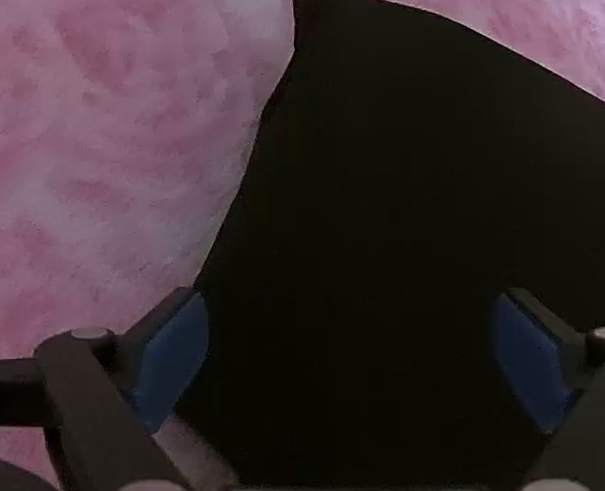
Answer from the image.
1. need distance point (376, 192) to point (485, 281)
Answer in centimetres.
5.6 cm
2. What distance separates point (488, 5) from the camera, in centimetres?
46.1 cm
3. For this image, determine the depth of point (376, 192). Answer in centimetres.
24.5 cm
